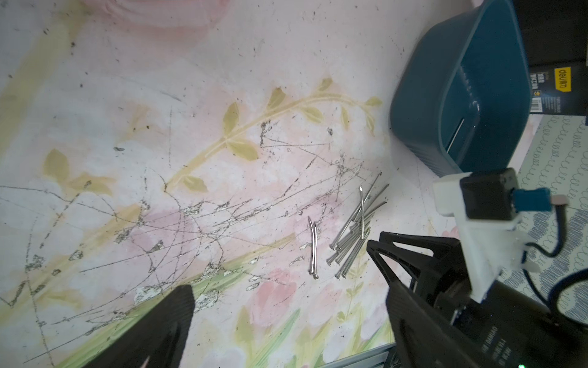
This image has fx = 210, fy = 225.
> How far away along the pointing direction is the teal storage box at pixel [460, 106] from the gripper fingertips?
A: 971 mm
B: 435 mm
C: 291 mm
D: 650 mm
C
> To line the hand up with the teal storage box, how far left or right, and how far up or down?
A: 281 mm to the left, 35 mm up
B: 281 mm to the right, 35 mm down
C: 281 mm to the left, 35 mm down
D: 281 mm to the right, 35 mm up
D
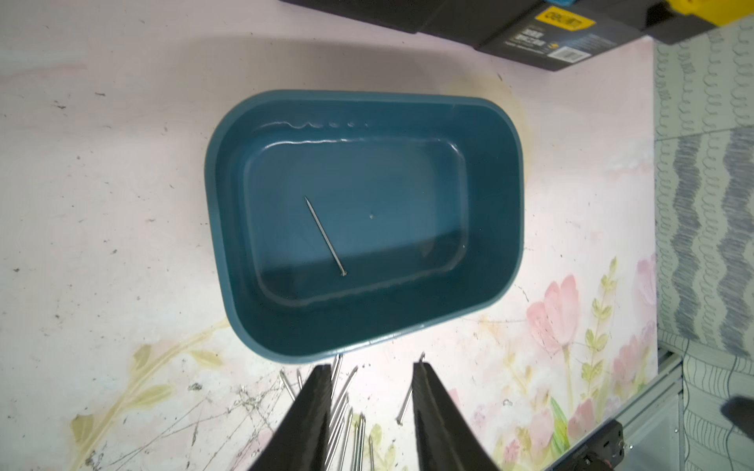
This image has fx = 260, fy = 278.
> How far away along the pointing direction is the teal storage box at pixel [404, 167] from the gripper fingertips?
A: 196 mm
B: 98 mm
C: 69 mm
D: 138 mm
A
> To line the hand up with the teal storage box, how far left or right, and how far up or down?
A: 32 mm to the right, 21 mm down
B: 32 mm to the left, 21 mm up
C: 32 mm to the left, 21 mm down
D: 32 mm to the right, 21 mm up
D
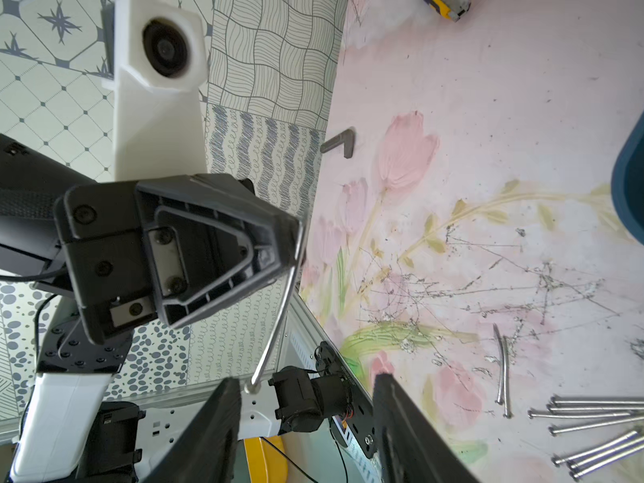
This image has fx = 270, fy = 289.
> How far away along the pointing direction is the nail at pixel [598, 465] from the gripper fingertips?
A: 57 mm
B: 12 mm
C: 27 mm
A
> To line the hand up with the nail at pixel [598, 465], how far left or right, and how far up or down?
A: 235 mm to the left, 163 mm down
B: 235 mm to the left, 163 mm up
C: 235 mm to the right, 163 mm down
D: 235 mm to the right, 163 mm up
C
